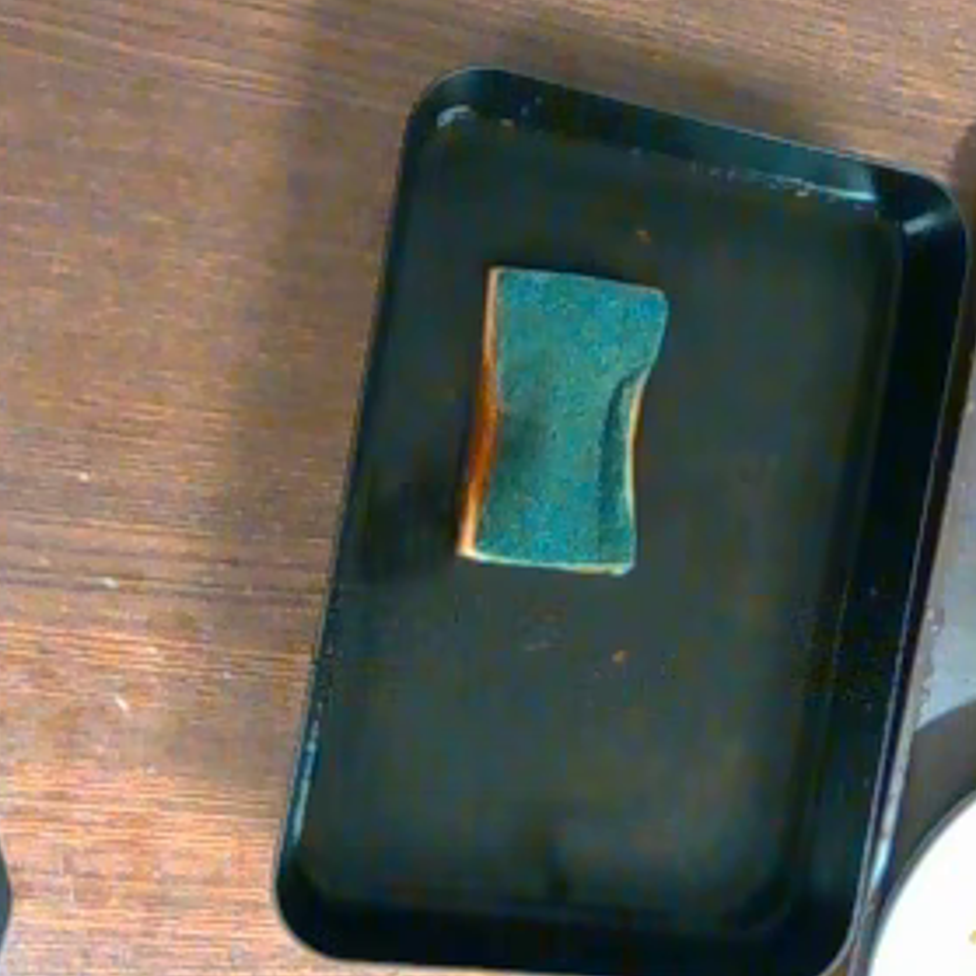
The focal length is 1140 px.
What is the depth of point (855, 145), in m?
0.412
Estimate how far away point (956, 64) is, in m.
0.421
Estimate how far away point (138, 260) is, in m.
0.361
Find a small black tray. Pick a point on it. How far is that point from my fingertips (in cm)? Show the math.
Where the fingertips would meet: pixel (561, 845), depth ≈ 9.5 cm
Small black tray: pixel (603, 739), depth ≈ 39.2 cm
Forward = object depth - fingertip depth = 39.2 - 9.5 = 29.7 cm
Right of the fingertips ≈ 1.2 cm
Down from the fingertips ≈ 6.9 cm
Distance = √(forward² + right² + down²) = √(29.7² + 1.2² + 6.9²) = 30.5 cm
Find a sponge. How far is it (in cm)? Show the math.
Location: (571, 323)
Edge pixels: (546, 566), (579, 277)
Apparent span = √((579 - 546)² + (566 - 277)²) = 291 px
Actual span ≈ 9.3 cm
Distance = focal length · actual span / apparent span = 1140 · 9.3 / 291 = 36.4 cm
